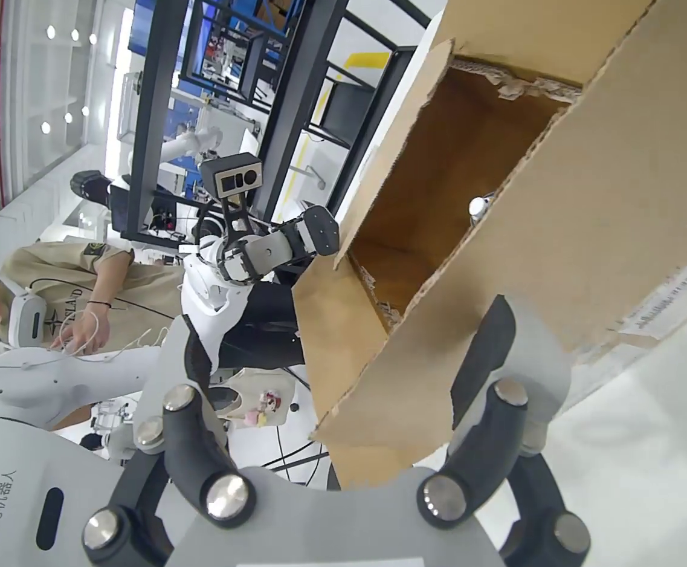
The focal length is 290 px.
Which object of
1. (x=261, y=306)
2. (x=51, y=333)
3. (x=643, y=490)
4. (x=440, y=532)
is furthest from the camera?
(x=261, y=306)

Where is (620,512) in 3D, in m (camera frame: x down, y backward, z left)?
(0.201, -0.229, -0.243)

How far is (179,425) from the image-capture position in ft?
0.23

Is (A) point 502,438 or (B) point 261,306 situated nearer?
(A) point 502,438

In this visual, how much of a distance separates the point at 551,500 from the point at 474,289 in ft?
0.24

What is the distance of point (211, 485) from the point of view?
0.06 m

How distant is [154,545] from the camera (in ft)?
0.21

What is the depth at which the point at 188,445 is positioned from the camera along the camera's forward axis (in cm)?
6.7

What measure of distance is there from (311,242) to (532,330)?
29.0 centimetres

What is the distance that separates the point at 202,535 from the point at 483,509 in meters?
0.41

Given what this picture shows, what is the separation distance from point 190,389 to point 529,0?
32.3 centimetres

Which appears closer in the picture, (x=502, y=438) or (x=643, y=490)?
(x=502, y=438)

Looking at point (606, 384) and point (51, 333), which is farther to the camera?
point (51, 333)

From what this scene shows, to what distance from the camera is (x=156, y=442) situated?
74mm

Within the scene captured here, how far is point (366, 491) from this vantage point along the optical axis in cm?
6.0

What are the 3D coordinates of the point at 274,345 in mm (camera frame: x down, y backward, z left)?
(237, -1082, 263)

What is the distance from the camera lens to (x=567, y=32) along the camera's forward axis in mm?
177

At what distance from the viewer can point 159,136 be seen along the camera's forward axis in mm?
730

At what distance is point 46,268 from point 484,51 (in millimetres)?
1106

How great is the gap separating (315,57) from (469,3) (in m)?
0.55

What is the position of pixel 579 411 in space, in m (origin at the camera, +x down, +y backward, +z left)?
(0.127, -0.274, -0.230)

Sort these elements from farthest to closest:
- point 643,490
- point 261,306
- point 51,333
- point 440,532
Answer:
point 261,306 → point 51,333 → point 643,490 → point 440,532

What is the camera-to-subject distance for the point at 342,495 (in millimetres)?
60
